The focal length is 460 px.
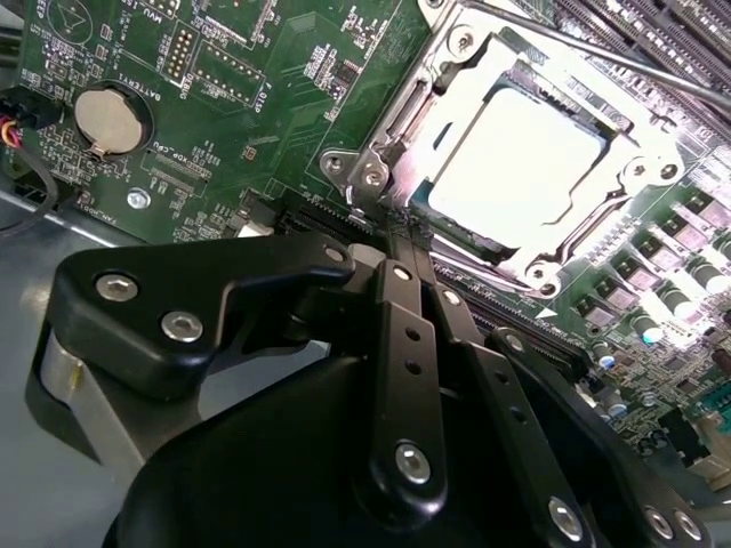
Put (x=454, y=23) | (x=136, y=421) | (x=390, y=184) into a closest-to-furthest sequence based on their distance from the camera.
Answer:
(x=136, y=421), (x=454, y=23), (x=390, y=184)

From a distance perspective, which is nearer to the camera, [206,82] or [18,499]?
[206,82]

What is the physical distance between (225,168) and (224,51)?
0.117ft

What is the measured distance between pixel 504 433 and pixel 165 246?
70 mm

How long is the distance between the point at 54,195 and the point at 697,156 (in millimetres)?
204

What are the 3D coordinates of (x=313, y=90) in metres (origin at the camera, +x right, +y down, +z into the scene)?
(-0.015, -0.055, 0.136)

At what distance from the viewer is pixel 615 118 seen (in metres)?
0.14

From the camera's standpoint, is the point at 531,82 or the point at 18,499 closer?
the point at 531,82

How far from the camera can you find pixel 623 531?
74 mm

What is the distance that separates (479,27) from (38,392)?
0.13 metres

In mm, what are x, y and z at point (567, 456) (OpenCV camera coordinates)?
(41, 37, 91)

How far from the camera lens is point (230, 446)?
6.1 centimetres

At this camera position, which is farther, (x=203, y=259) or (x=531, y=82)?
(x=531, y=82)

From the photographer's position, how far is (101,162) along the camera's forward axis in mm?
150

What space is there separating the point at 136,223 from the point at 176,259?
9.2cm

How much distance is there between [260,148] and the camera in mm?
146

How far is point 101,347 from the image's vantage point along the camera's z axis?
0.220ft

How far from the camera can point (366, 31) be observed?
127 millimetres

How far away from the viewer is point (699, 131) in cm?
14.0

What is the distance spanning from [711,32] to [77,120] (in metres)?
0.18

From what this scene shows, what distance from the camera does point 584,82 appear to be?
0.428 feet

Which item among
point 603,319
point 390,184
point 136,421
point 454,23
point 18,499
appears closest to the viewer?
point 136,421

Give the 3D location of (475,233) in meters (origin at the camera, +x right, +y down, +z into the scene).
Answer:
(0.039, -0.013, 0.157)
